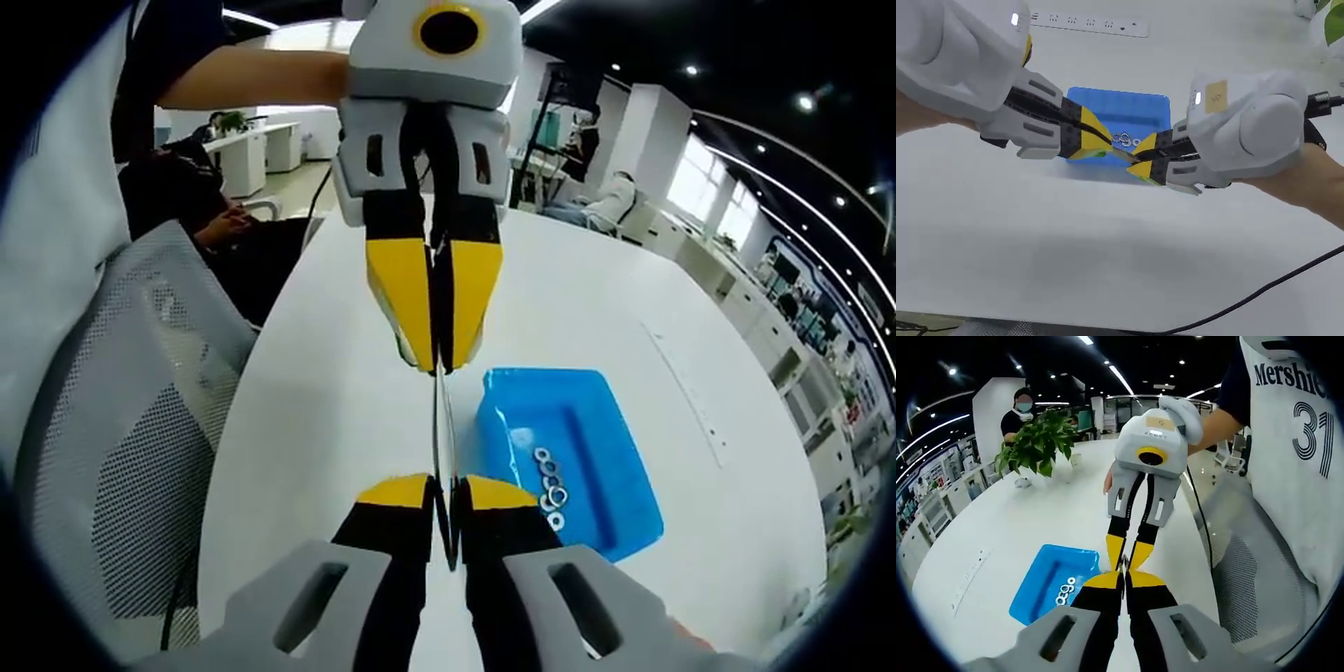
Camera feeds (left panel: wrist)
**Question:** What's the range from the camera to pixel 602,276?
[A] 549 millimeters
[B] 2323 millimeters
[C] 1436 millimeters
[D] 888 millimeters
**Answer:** [A]

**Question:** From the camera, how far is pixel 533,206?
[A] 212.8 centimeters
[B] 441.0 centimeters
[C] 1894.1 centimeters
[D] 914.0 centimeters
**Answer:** [A]

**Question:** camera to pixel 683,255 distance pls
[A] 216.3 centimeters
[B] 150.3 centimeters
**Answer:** [A]

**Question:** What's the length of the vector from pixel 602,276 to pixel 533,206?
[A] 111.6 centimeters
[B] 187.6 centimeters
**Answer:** [B]

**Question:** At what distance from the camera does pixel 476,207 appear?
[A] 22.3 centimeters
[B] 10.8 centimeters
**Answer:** [B]

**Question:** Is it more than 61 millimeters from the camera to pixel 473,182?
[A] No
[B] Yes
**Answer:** [B]

